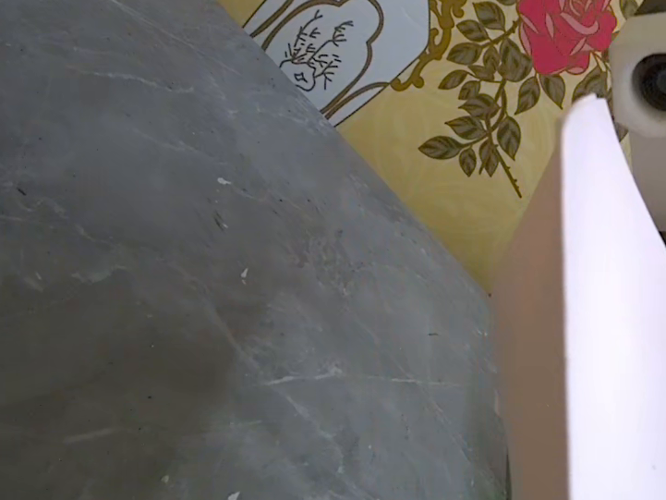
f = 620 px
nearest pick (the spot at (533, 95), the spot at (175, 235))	the spot at (175, 235)
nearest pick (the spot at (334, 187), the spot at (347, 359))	the spot at (347, 359)
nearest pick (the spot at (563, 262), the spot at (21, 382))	the spot at (563, 262)
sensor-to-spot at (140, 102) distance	17 inches
